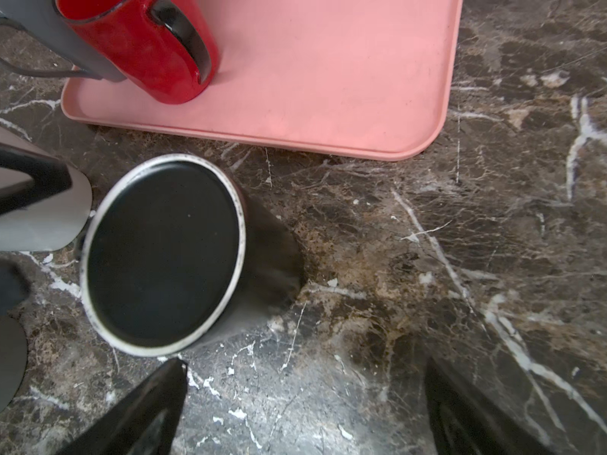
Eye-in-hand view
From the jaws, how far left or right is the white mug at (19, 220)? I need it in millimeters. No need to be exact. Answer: 221 millimeters to the left or so.
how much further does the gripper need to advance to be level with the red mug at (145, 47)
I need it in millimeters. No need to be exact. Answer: Estimated 160 millimeters.
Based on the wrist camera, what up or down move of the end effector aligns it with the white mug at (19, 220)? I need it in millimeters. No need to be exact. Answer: 4 millimeters up relative to the gripper axis.
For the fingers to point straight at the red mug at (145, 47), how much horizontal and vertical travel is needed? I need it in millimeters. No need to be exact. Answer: Move the gripper 119 millimeters to the left and 114 millimeters up.
